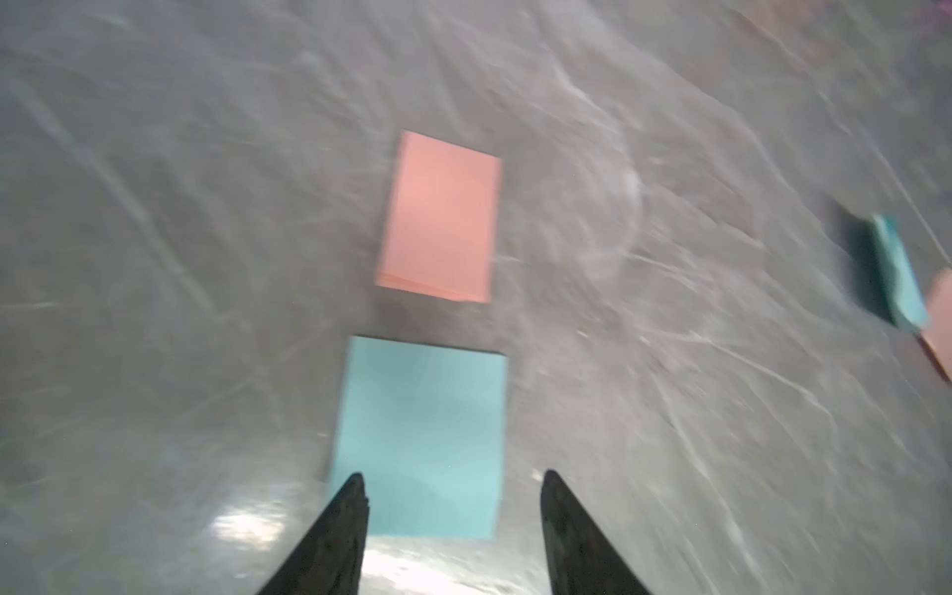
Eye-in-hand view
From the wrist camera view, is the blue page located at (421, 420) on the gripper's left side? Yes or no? Yes
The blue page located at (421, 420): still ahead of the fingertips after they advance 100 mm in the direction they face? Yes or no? No
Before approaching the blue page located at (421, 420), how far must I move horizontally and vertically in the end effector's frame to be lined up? 18 mm to the left; 28 mm down
